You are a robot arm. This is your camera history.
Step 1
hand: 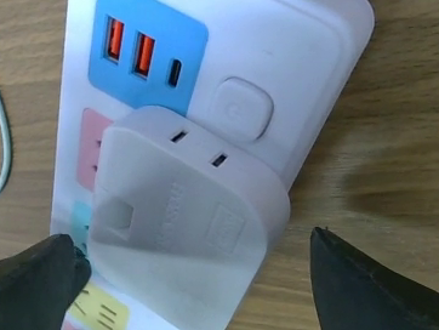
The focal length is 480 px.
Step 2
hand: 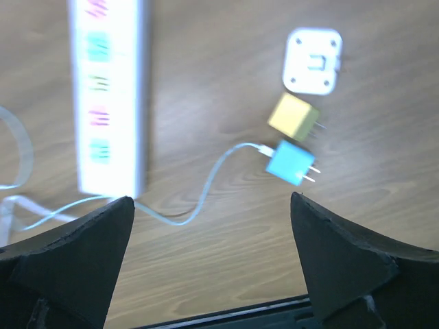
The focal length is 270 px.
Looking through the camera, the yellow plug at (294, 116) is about 12.1in away.
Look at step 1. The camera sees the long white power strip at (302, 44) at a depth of 4.2in.
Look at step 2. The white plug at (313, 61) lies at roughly 11.9in from the camera.
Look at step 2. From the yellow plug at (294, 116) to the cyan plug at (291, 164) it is 2.2in.
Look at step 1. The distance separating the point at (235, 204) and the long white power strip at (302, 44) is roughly 1.6in.
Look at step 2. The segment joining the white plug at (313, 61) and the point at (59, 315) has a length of 12.4in.
